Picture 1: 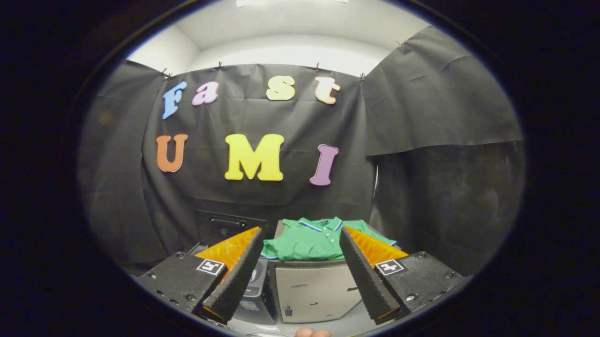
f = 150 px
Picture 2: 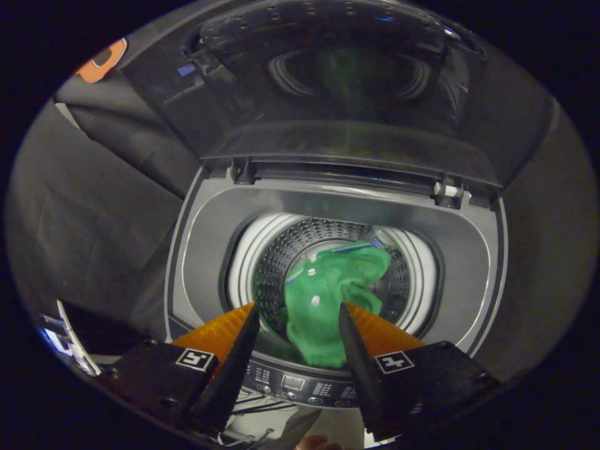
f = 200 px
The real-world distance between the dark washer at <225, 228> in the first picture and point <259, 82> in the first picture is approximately 105.0 centimeters.
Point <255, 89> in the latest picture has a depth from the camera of 13.4 centimeters.
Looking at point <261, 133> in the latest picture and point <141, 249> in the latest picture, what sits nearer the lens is point <261, 133> in the latest picture.
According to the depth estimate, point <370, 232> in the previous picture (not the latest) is 46.9 centimeters from the camera.
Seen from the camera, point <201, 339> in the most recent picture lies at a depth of 8.5 centimeters.
